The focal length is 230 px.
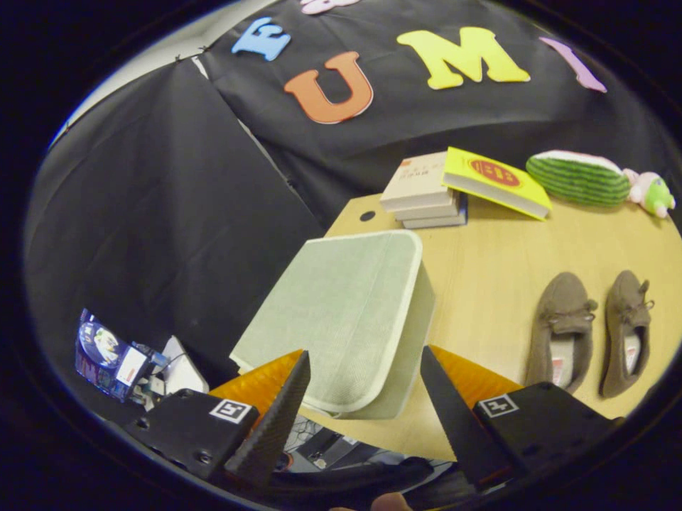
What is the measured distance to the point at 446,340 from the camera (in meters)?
0.31

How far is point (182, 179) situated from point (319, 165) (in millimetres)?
579

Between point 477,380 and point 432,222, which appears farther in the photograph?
point 432,222

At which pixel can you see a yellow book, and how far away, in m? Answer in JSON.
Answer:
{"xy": [495, 181], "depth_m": 0.386}

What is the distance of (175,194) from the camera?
693 mm

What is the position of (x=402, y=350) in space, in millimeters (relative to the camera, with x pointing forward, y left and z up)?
(258, -75, -139)

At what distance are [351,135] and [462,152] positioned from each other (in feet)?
1.34

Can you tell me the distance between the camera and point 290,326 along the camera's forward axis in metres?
0.27

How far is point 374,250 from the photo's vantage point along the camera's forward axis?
0.984 ft

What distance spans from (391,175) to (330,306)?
697 mm

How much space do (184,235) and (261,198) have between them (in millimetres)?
381

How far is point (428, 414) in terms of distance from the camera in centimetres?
22.8

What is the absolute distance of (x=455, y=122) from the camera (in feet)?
1.73

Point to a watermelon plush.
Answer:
[578,178]

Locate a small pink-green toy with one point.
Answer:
(651, 193)

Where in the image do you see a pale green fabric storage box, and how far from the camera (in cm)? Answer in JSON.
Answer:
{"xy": [344, 319], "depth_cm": 23.9}

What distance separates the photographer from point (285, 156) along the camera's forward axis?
0.89m

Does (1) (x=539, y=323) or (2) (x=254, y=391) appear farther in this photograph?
(1) (x=539, y=323)

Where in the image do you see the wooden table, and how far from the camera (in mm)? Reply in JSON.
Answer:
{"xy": [489, 262], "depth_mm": 380}

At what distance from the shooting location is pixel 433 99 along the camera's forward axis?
49.0cm

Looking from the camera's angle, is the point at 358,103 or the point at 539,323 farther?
the point at 358,103

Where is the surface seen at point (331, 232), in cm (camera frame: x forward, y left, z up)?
(81.8, 3.5, 9.5)
